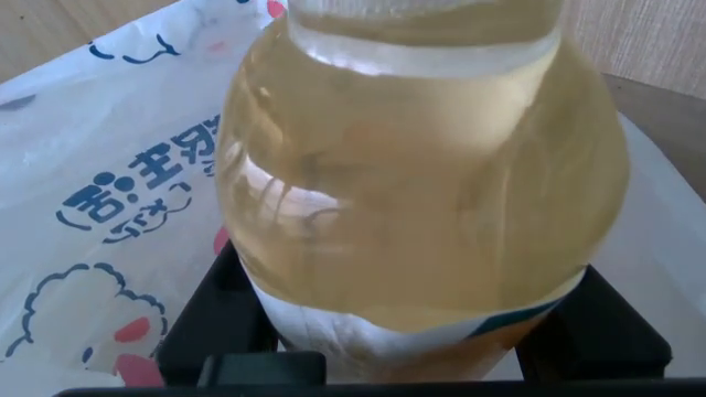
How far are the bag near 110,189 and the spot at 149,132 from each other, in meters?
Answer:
The estimated distance from the spot at 149,132 to the bag near 110,189 is 0.045 m.
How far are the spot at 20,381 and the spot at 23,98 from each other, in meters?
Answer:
The estimated distance from the spot at 23,98 to the spot at 20,381 is 0.130 m.
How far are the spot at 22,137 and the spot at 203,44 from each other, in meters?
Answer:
The estimated distance from the spot at 203,44 to the spot at 22,137 is 0.072 m.
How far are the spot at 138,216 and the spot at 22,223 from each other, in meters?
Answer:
The estimated distance from the spot at 22,223 to the spot at 138,216 is 0.048 m.
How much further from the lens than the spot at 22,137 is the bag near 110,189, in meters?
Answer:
Subtracting the depth of the spot at 22,137 from that of the bag near 110,189 gives 0.049 m.
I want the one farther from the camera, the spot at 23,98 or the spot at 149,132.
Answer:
In this photo, of the spot at 23,98 and the spot at 149,132, the more distant one is the spot at 149,132.
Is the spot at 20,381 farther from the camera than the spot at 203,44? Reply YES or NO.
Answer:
YES
